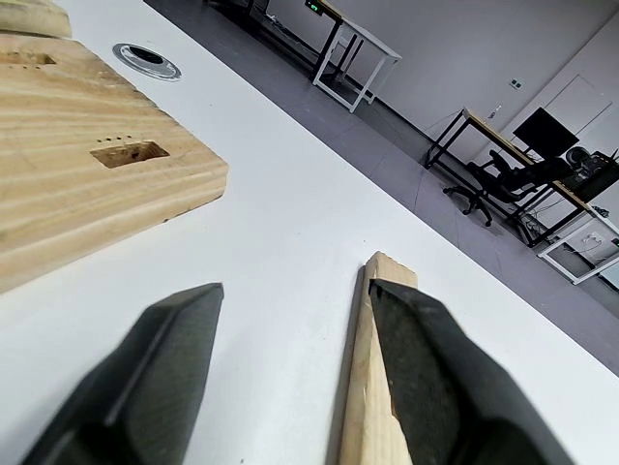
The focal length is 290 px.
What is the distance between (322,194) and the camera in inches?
11.86

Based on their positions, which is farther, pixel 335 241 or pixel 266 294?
pixel 335 241

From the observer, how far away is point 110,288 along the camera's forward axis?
14.2 cm

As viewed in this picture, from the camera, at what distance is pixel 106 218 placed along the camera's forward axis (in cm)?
13.7

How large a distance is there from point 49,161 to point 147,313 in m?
0.12

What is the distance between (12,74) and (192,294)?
189 millimetres

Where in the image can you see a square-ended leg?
(362, 388)

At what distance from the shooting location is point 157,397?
60mm

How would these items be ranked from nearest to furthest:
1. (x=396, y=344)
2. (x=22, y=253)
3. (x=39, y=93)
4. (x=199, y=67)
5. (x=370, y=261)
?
(x=396, y=344) → (x=22, y=253) → (x=39, y=93) → (x=370, y=261) → (x=199, y=67)

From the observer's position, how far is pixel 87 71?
0.20 meters

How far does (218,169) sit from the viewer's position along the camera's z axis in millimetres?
197

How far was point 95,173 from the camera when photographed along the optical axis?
14.2 cm

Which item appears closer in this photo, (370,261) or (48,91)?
(48,91)

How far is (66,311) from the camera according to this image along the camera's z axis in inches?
4.97

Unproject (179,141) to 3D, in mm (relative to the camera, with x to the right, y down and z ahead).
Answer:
(-85, -75, 195)

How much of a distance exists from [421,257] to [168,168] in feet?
0.84

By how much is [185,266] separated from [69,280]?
0.05m

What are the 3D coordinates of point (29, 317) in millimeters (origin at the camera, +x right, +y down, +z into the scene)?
(-113, 25, 119)
